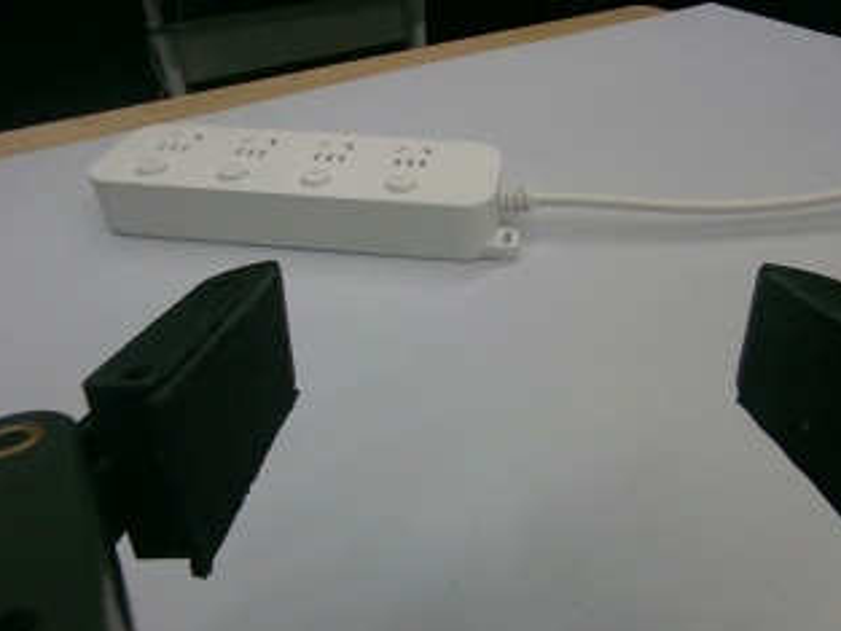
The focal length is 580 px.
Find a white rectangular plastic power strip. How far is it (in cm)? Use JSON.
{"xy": [350, 194], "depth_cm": 27.1}
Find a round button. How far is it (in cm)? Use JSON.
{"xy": [315, 178], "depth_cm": 27.8}
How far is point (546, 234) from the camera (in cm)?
30.5
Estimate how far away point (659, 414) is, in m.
0.214
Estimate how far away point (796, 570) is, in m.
0.169
